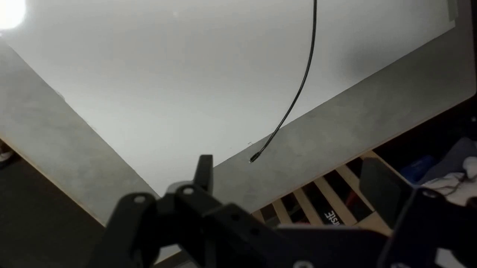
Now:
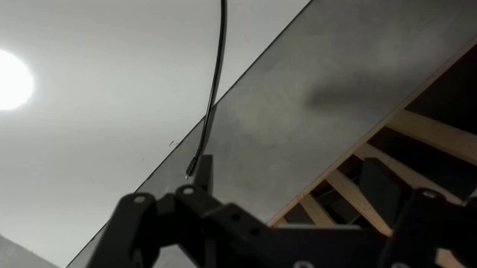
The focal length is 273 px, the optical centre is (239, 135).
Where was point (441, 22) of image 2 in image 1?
[404, 114]
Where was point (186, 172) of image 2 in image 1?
[251, 160]
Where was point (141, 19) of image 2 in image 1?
[261, 79]
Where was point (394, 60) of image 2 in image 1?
[375, 127]
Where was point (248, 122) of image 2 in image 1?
[292, 141]
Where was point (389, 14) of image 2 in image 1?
[381, 105]
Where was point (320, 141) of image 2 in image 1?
[325, 159]
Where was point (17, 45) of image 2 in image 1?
[193, 77]
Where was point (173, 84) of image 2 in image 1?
[263, 114]
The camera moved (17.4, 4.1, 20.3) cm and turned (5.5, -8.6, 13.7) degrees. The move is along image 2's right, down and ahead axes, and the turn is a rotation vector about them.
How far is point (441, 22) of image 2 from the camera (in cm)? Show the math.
Same point in image 1: (404, 114)
Lens distortion: small
Corrected for the turn = (404, 114) rotated by (-5.5, 8.6, -13.7) degrees = (456, 92)
Shift in y = 92 - 22 = 70 px
Pixels from centre = 92 - 135 = -43 px
Depth = (focal length × move down - pixels from centre × move ahead) / shift = (273 × 4.1 - (-43) × 20.3) / 70 = (1119.3 - (-872.9)) / 70 = 1992.2 / 70 = 28.5 cm
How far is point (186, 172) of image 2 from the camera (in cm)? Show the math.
Same point in image 1: (251, 160)
Lens distortion: small
Corrected for the turn = (251, 160) rotated by (-5.5, 8.6, -13.7) degrees = (302, 179)
Shift in x = 302 - 186 = 116 px
Pixels from centre = 302 - 239 = 63 px
Depth = (focal length × move right - pixels from centre × move ahead) / shift = (273 × 17.4 - 63 × 20.3) / 116 = (4750.2 - 1278.9) / 116 = 3471.3 / 116 = 29.9 cm
